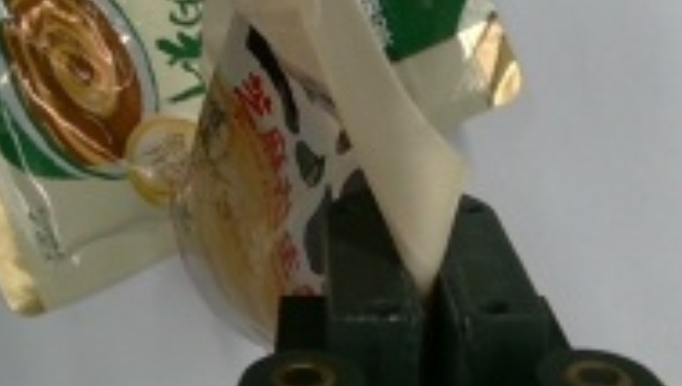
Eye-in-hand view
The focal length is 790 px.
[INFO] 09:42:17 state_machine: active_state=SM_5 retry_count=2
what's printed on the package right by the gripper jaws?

It has red Chinese-style characters and dark blotches on a pale background.

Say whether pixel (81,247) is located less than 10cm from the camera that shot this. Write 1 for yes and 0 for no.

0

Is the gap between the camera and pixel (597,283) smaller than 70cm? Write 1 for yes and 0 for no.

1

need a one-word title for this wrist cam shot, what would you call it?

Packaging

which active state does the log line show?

The log line shows the active state as SM_5.

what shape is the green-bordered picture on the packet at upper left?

Round, roughly oval from this angle

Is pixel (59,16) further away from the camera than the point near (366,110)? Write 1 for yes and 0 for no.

1

